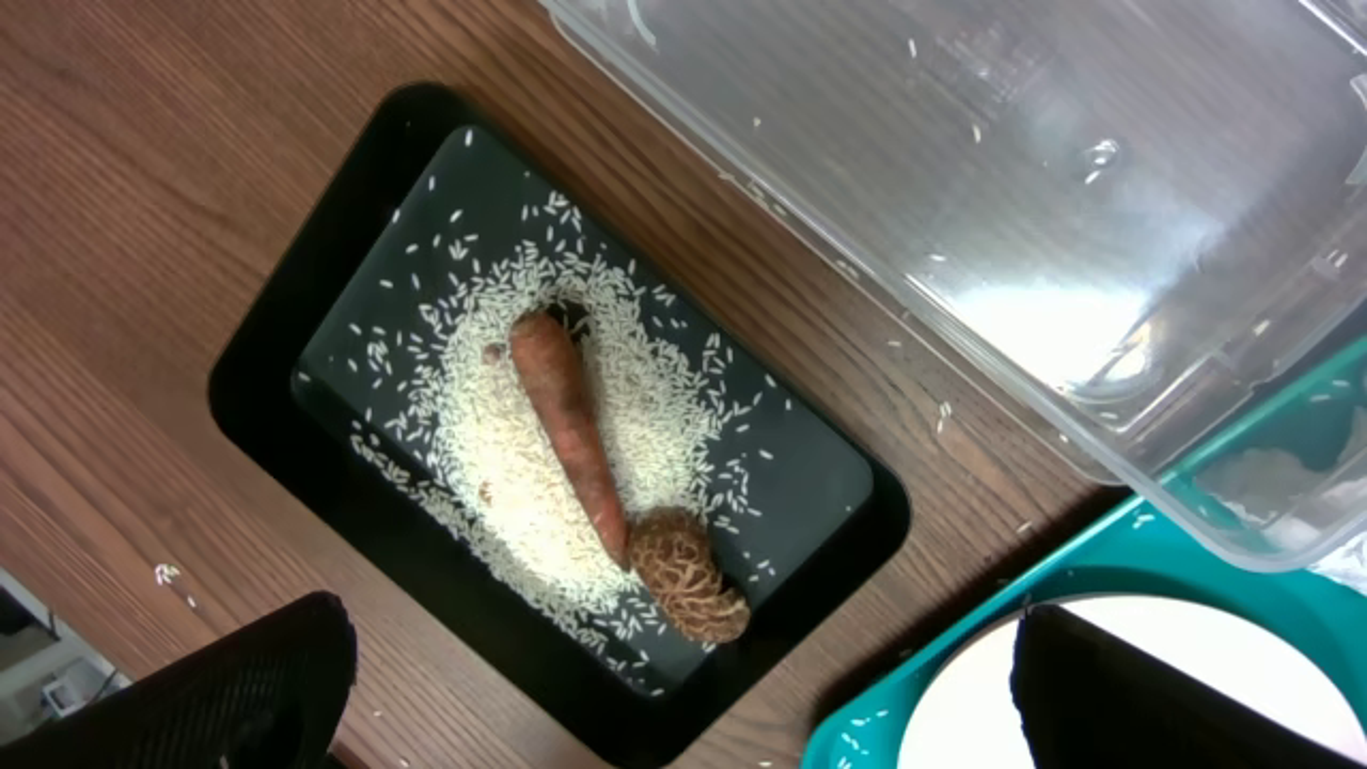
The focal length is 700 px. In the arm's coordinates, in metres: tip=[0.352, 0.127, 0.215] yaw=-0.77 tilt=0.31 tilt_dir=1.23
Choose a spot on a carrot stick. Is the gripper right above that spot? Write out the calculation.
Carrot stick: pixel (543, 351)
Going straight down, the gripper lands at: (748, 380)
Error right in the image ≈ -0.086 m
Error up in the image ≈ 0.013 m
Image right, in the arm's axes = (cos(yaw), sin(yaw)) = (cos(-0.77), sin(-0.77)) = (0.718, -0.696)
Image up, in the arm's axes = (-sin(yaw), cos(yaw)) = (0.696, 0.718)
Move = error right · image right + error up · image up = -0.086 · (0.718, -0.696) + 0.013 · (0.696, 0.718) = (-0.053, 0.069) m
Goal = tip + move = (0.352, 0.127) + (-0.053, 0.069) = (0.299, 0.196) m
Distance to move = √((-0.053)² + 0.069²) = 0.087 m
Lined up (within 0.02 m)? 0.087 ≥ 0.02, so no
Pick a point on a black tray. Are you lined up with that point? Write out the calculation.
Black tray: pixel (291, 402)
Going straight down, the gripper lands at: (748, 380)
Error right in the image ≈ -0.228 m
Error up in the image ≈ -0.021 m
Image right, in the arm's axes = (cos(yaw), sin(yaw)) = (cos(-0.77), sin(-0.77)) = (0.718, -0.696)
Image up, in the arm's axes = (-sin(yaw), cos(yaw)) = (0.696, 0.718)
Move = error right · image right + error up · image up = -0.228 · (0.718, -0.696) + (-0.021) · (0.696, 0.718) = (-0.178, 0.144) m
Goal = tip + move = (0.352, 0.127) + (-0.178, 0.144) = (0.174, 0.271) m
Distance to move = √((-0.178)² + 0.144²) = 0.229 m
Lined up (within 0.02 m)? 0.229 ≥ 0.02, so no
